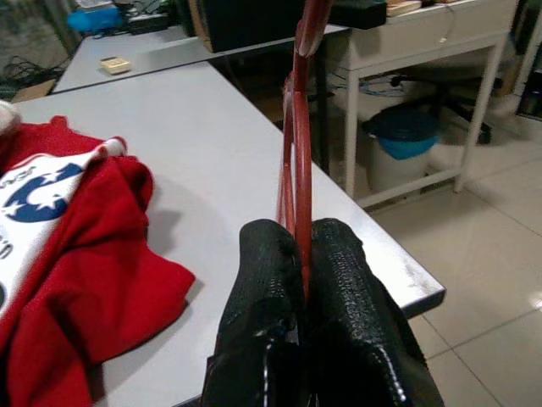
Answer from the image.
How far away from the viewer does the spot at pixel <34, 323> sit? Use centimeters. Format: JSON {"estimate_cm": 15.8}
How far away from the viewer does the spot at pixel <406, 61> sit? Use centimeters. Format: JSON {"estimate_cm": 101.1}
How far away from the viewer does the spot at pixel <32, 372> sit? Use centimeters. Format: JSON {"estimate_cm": 15.5}
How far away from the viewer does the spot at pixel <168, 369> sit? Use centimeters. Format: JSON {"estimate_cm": 19.0}
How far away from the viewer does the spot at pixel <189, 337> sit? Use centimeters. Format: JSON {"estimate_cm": 20.5}
